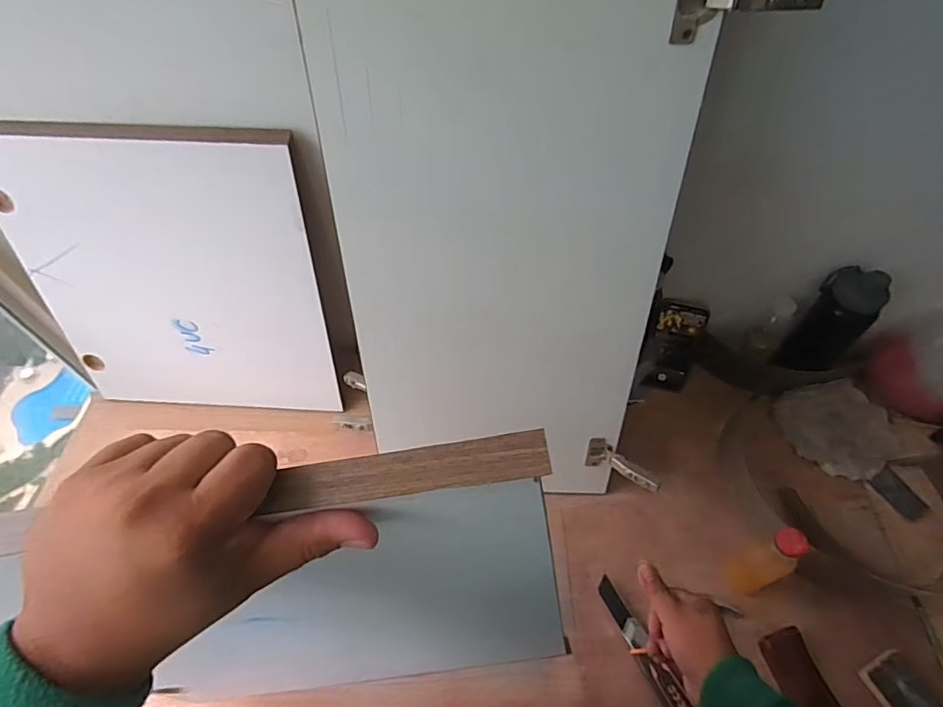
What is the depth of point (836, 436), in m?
0.855
